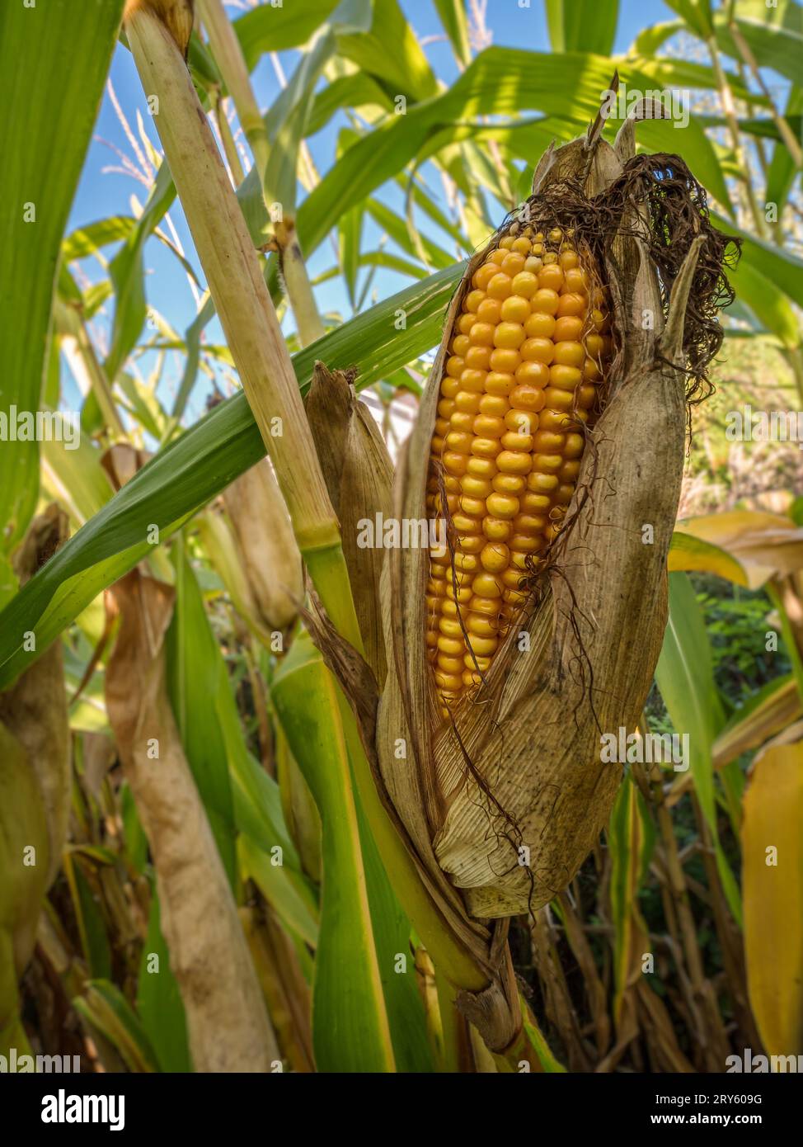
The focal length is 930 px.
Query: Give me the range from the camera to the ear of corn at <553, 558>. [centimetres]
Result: 23.8 centimetres
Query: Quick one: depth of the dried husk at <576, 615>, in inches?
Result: 9.1 inches
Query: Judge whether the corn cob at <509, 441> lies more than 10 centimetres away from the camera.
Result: yes
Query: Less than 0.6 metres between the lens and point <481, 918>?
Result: yes
